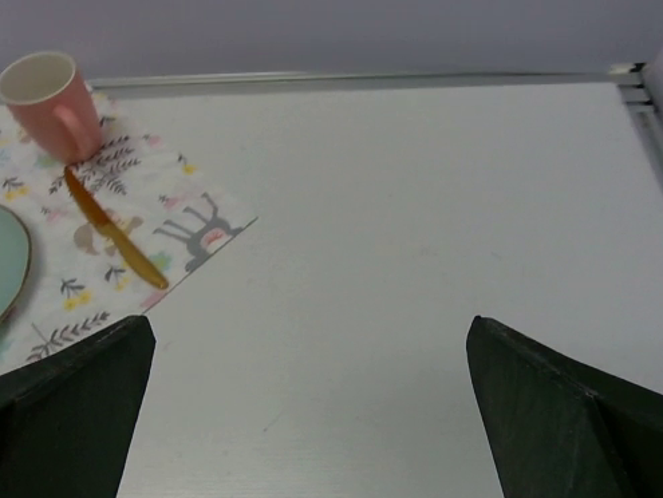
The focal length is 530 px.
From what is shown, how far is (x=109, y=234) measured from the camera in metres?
0.534

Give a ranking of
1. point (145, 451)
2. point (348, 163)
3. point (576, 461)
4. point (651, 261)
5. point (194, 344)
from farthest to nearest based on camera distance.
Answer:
point (348, 163) > point (651, 261) > point (194, 344) > point (145, 451) > point (576, 461)

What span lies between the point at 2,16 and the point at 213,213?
0.367 m

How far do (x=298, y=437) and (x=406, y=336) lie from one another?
126 mm

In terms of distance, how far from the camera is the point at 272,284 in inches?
19.64

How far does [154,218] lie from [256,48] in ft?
0.837

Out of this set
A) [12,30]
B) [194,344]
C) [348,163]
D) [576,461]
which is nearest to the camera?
[576,461]

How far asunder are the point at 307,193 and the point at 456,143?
17.5cm

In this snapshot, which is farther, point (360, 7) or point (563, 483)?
point (360, 7)

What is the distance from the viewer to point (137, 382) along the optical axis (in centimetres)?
13.5

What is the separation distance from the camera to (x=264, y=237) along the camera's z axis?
529mm

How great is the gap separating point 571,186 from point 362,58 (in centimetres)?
28.9

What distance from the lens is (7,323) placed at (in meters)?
0.481

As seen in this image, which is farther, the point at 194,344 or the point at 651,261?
the point at 651,261

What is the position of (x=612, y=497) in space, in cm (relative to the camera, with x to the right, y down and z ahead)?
(4.1, 3.7, 7.9)

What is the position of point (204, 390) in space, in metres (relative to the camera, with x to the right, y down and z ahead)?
(-0.108, 0.120, 0.443)

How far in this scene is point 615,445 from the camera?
78mm

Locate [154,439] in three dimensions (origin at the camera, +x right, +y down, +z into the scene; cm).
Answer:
(-14.4, 15.6, 42.1)

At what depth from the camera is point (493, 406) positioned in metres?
0.129

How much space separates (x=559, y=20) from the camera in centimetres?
60.6

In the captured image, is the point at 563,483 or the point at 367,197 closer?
the point at 563,483

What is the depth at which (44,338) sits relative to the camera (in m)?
0.472

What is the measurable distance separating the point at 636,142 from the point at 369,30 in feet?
1.051
